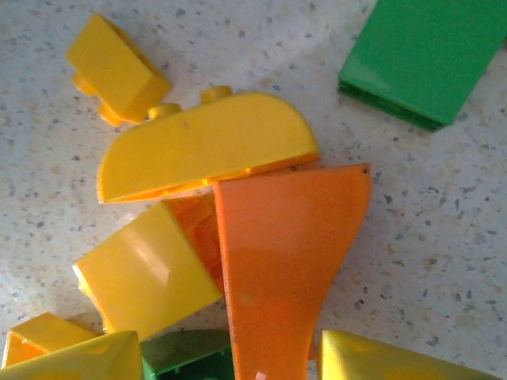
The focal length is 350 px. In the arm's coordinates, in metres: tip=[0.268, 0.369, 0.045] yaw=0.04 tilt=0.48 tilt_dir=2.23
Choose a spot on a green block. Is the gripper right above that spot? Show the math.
Green block: pixel (420, 55)
Going straight down, the gripper lands at: (229, 344)
Offset right in the picture ≈ 0.047 m
Offset up in the picture ≈ 0.075 m
Picture right, in the arm's axes = (cos(yaw), sin(yaw)) = (cos(0.04), sin(0.04)) = (0.999, 0.040)
Picture up, in the arm's axes = (-sin(yaw), cos(yaw)) = (-0.040, 0.999)
Move = offset right × picture right + offset up × picture up = 0.047 × (0.999, 0.040) + 0.075 × (-0.040, 0.999) = (0.044, 0.077) m
Goal = tip + move = (0.268, 0.369) + (0.044, 0.077) = (0.312, 0.446) m
Length of the move = √(0.044² + 0.077²) = 0.089 m
Lined up (within 0.02 m)? 0.089 ≥ 0.02, so no
